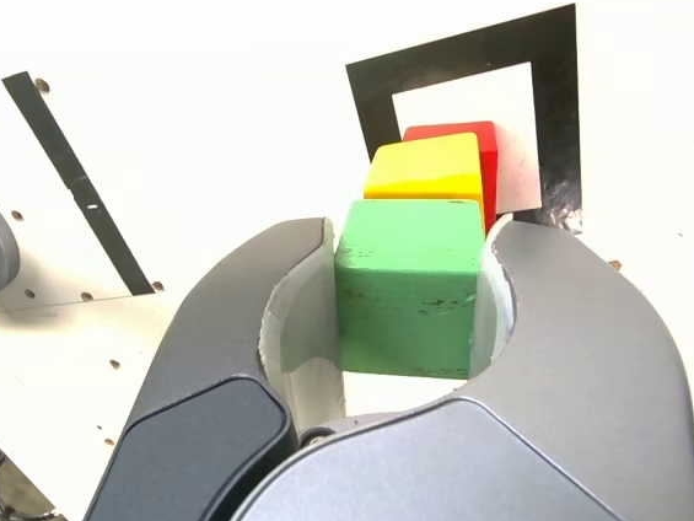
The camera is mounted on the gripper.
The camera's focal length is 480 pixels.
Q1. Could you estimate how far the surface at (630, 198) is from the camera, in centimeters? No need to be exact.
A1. 23 cm

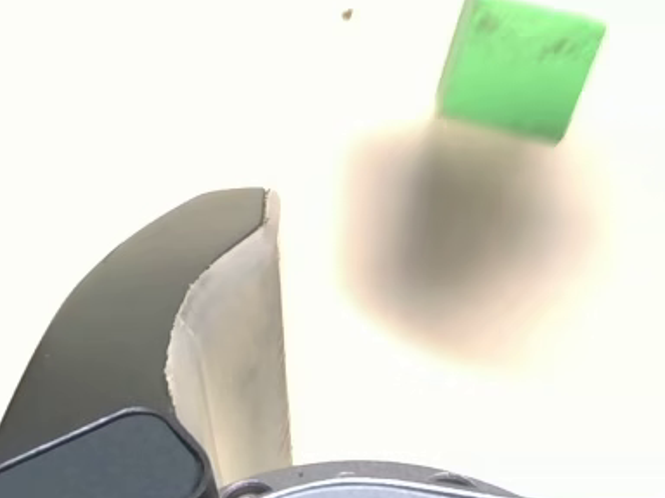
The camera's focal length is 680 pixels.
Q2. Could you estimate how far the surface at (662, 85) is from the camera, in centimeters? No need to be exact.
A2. 25 cm

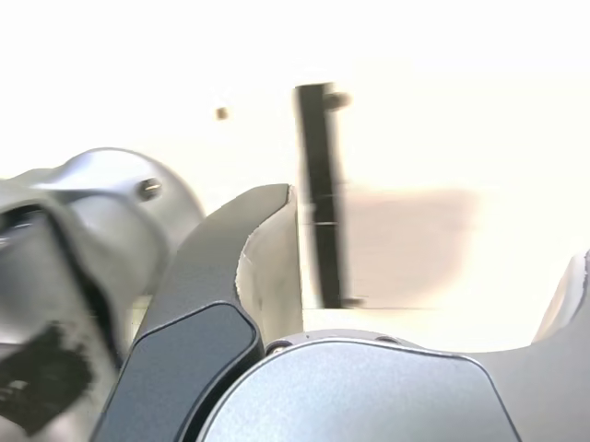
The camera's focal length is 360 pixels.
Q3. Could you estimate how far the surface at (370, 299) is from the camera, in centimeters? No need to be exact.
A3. 25 cm

